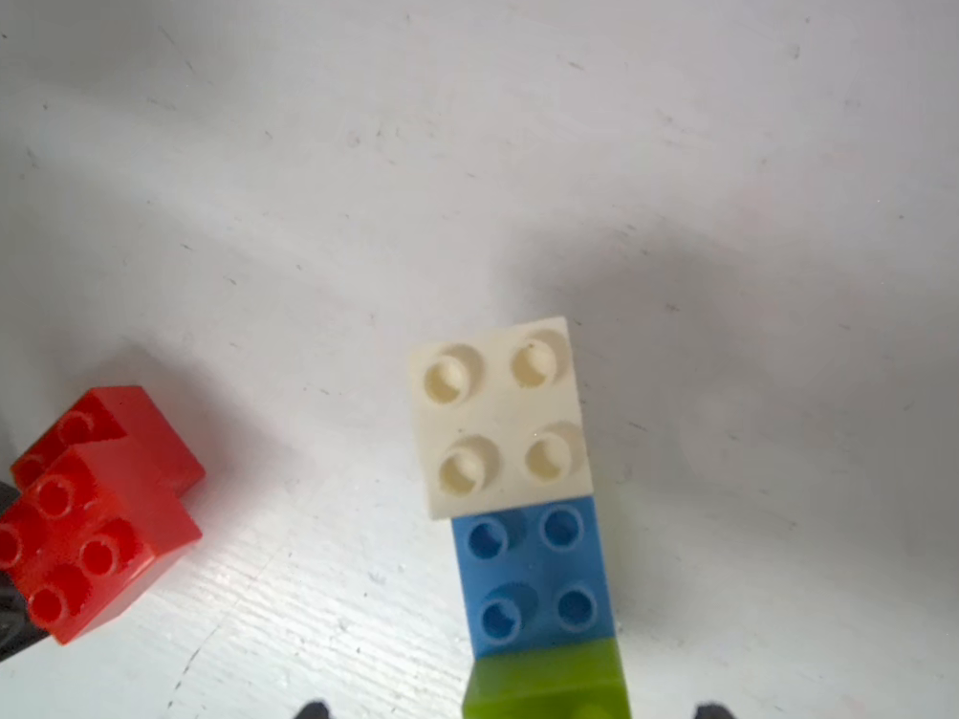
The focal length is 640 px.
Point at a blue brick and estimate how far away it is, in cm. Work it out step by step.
Pixel: (533, 568)
Opposite edges: (463, 589), (604, 565)
Apparent span = √((604 − 463)² + (589 − 565)²) = 143 px
Real span ≈ 3.1 cm
Distance from the camera = focal length × real span / apparent span = 640 × 3.1 / 143 = 13.9 cm
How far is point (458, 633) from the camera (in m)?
0.180
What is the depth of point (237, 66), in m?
0.179
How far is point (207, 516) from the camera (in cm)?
18.4
